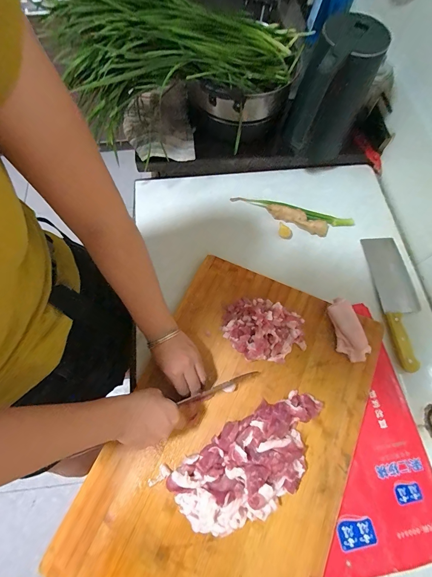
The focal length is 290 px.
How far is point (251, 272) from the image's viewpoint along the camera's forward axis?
1.961 feet

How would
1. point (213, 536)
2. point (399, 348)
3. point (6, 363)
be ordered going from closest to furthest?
point (6, 363)
point (213, 536)
point (399, 348)

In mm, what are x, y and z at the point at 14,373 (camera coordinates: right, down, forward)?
(-237, 98, 348)

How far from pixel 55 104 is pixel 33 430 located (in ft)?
1.08

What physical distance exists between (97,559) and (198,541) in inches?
5.83

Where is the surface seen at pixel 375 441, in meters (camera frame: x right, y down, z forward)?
(0.273, 0.259, 0.509)

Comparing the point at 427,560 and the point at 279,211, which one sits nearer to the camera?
the point at 427,560

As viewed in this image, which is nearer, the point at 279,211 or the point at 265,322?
the point at 265,322

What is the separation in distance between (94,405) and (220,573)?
1.021ft

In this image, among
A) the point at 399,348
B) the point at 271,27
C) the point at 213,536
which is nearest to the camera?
the point at 213,536

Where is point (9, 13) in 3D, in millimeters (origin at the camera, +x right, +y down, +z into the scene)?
(-136, -182, 187)

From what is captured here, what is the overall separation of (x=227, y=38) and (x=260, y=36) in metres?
0.09

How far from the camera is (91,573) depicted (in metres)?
0.43

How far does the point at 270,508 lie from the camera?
438 millimetres

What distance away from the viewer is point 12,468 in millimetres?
303

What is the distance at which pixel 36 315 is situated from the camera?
1.209 ft

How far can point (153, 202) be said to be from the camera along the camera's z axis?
2.339 ft

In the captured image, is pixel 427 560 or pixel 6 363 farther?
pixel 427 560

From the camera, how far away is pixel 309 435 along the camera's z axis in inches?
19.36

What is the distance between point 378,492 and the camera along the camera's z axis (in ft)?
1.59

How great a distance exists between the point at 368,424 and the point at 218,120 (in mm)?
669

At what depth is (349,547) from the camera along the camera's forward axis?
1.500ft

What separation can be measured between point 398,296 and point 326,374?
0.25 m
